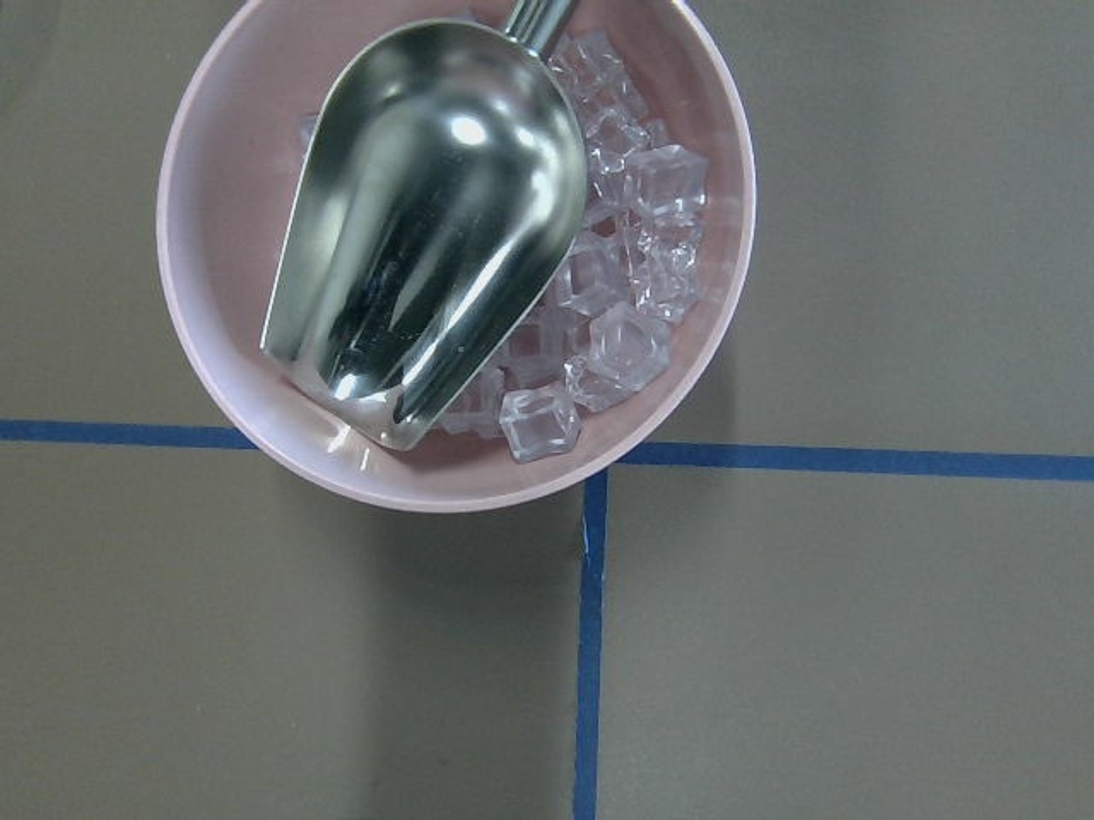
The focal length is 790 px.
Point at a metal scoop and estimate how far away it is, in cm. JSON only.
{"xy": [438, 205], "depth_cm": 26.8}
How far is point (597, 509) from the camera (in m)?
0.343
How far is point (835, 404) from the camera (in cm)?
33.3
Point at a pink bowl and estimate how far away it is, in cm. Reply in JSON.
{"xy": [267, 72], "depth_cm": 29.3}
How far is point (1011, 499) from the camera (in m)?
0.322
